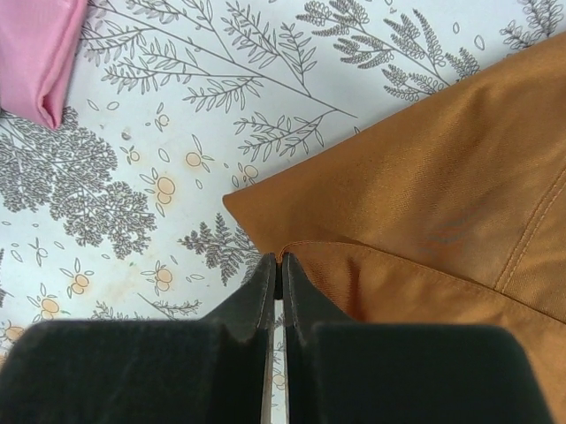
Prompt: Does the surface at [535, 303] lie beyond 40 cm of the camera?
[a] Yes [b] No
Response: [b] No

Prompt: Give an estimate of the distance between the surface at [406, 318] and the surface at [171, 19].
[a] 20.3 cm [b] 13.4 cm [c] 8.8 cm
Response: [a] 20.3 cm

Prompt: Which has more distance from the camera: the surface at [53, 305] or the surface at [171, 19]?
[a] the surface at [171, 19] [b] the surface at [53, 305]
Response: [b] the surface at [53, 305]

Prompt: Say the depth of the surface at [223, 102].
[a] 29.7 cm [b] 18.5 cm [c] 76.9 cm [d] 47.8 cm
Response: [b] 18.5 cm

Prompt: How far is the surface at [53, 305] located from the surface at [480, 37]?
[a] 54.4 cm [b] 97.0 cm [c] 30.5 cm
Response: [c] 30.5 cm

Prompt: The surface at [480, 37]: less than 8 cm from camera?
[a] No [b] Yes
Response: [a] No

